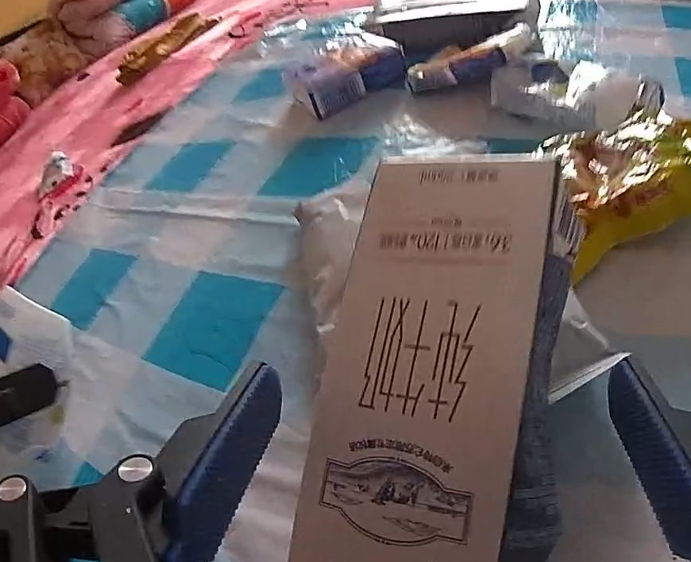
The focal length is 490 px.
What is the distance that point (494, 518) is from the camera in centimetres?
9.1

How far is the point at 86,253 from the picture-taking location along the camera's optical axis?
0.297 meters

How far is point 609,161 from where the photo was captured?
16.8 cm

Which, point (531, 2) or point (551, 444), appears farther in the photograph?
point (531, 2)

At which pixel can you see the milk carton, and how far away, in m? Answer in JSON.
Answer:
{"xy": [422, 394], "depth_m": 0.107}

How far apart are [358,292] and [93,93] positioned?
57.84 inches

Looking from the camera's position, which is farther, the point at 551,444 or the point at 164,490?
the point at 551,444

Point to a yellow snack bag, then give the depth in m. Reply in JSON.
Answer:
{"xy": [660, 181], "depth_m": 0.145}

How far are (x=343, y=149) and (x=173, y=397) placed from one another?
164 mm

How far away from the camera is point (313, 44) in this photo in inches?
16.51

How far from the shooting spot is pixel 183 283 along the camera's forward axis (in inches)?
9.48

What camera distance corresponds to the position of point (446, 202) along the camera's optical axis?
120 millimetres

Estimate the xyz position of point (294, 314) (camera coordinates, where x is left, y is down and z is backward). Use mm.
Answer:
(21, 14, -202)

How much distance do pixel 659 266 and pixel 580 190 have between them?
0.043 m

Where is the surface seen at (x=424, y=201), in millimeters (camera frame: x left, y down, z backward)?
(-20, -20, -123)

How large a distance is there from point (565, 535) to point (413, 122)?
230 millimetres

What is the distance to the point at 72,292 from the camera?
27.4cm

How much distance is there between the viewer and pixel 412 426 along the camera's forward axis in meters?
0.106

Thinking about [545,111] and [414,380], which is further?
[545,111]

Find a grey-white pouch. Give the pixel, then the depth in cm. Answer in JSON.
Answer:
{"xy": [326, 252], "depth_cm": 18.7}
